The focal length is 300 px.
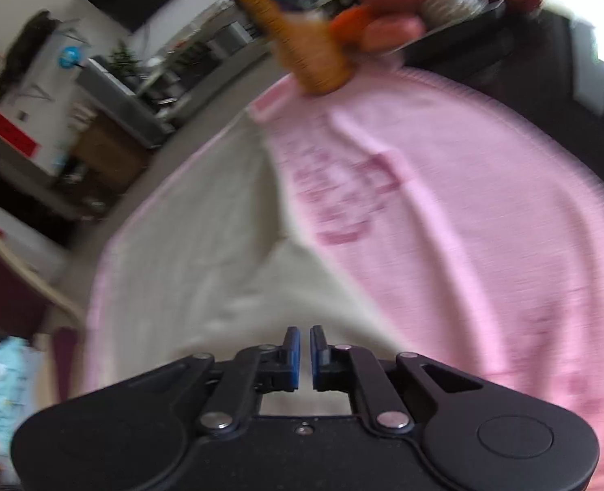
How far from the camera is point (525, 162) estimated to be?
0.184 metres

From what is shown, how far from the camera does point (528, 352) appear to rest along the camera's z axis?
130 millimetres

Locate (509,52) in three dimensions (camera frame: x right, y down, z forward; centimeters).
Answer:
(25.1, -24.2, 24.6)

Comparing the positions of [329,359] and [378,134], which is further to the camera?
[378,134]

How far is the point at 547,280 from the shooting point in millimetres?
142

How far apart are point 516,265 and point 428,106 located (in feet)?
0.626

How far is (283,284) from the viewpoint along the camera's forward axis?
252mm

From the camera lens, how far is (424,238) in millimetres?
204

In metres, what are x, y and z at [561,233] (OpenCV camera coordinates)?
(0.174, -0.011, 0.147)

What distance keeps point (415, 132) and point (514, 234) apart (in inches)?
5.53

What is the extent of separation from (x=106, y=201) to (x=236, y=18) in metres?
1.781

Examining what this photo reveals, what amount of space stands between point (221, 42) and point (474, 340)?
224.3 cm

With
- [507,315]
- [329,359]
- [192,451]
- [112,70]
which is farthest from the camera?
[112,70]

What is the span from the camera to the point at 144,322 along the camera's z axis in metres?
0.353

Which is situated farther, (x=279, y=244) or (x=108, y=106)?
(x=108, y=106)

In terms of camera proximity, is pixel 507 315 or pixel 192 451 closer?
pixel 192 451

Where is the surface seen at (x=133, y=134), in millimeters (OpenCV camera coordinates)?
(-1315, -885, 1988)

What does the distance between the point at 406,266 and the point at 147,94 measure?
241.2 centimetres

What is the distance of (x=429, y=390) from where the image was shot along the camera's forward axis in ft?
0.215

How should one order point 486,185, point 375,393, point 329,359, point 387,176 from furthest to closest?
point 387,176, point 486,185, point 329,359, point 375,393

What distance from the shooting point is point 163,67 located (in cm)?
173.3

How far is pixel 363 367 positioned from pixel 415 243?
144mm

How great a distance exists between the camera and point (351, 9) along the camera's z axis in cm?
33.7
